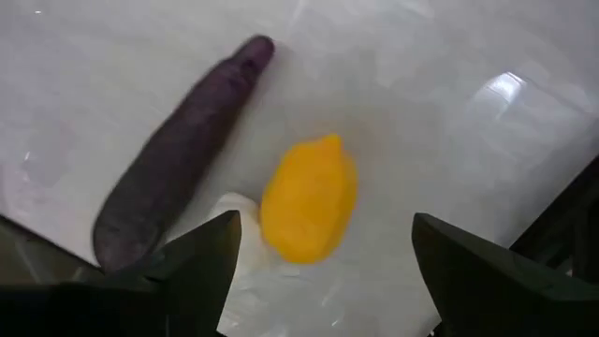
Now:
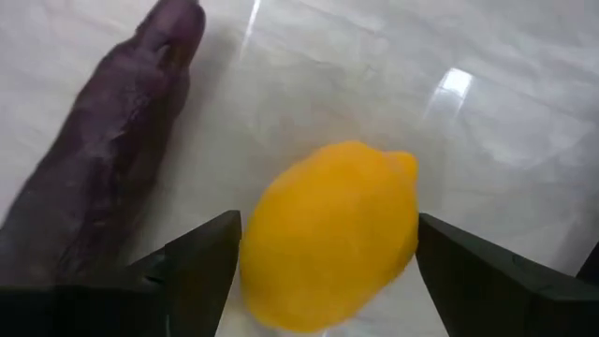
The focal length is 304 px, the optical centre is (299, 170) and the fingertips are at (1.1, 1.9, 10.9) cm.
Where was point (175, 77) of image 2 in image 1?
[251, 82]
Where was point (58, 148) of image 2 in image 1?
[168, 125]
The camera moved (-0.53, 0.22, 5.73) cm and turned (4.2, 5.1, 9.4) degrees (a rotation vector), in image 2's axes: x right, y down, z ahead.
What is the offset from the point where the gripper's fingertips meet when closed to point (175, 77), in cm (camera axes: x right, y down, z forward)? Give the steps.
In image 1: (251, 82)
Lens distortion: small
Without the rotation = (251, 82) rotated by (-4.2, -5.1, -9.4) degrees = (212, 115)
Parallax in y = 115 - 77 = 38 px
Pixels from centre = 115 - 170 = -55 px
Depth = (focal length · move down - pixels from centre · move ahead) / parallax = (304 · 0.22 - (-55) · 5.73) / 38 = (66.88 - (-315.15)) / 38 = 382.03 / 38 = 10.1 cm
Right of the camera = (x - centre x) · depth / focal length = (175 - 299) · 10.1 / 304 = -4.1 cm
Down from the camera = (y - centre y) · depth / focal length = (77 - 170) · 10.1 / 304 = -3.1 cm
From the fingertips = (right, down, depth) - fingertips = (-4.1, -3.1, 10.1) - (1.1, 1.9, 10.9) = (-5.2, -5.0, -0.8) cm
Between the fingers? no
